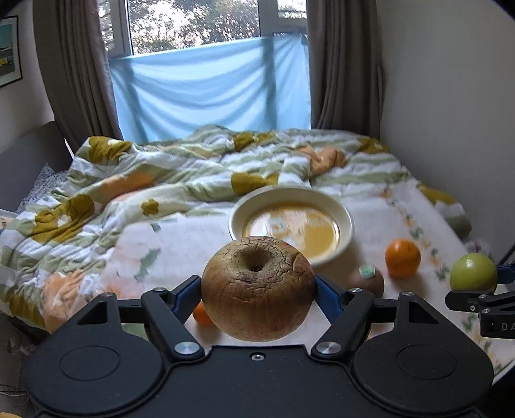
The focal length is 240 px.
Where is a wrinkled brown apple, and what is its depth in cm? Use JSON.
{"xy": [257, 286], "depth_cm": 11.7}
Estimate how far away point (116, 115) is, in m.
1.198
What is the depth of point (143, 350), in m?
0.055
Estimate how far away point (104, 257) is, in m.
0.622
